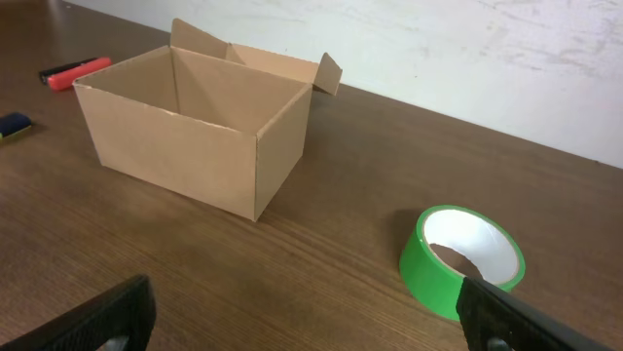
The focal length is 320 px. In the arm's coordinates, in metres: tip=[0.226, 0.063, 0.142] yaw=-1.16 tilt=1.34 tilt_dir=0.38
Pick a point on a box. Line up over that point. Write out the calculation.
Box: pixel (196, 108)
Going straight down, the gripper lands: below the image
Offset right in the image ≈ -0.143 m
Offset up in the image ≈ 0.341 m
Image right, in the arm's axes = (cos(yaw), sin(yaw)) = (cos(-1.16), sin(-1.16)) = (0.399, -0.917)
Image up, in the arm's axes = (-sin(yaw), cos(yaw)) = (0.917, 0.399)
Move = offset right * image right + offset up * image up = -0.143 * (0.399, -0.917) + 0.341 * (0.917, 0.399) = (0.256, 0.267) m
Goal = tip + move = (0.226, 0.063) + (0.256, 0.267) = (0.482, 0.330) m
Distance to move = sqrt(0.256^2 + 0.267^2) = 0.370 m
Lined up to begin with (within 0.02 m)? 0.370 >= 0.02, so no
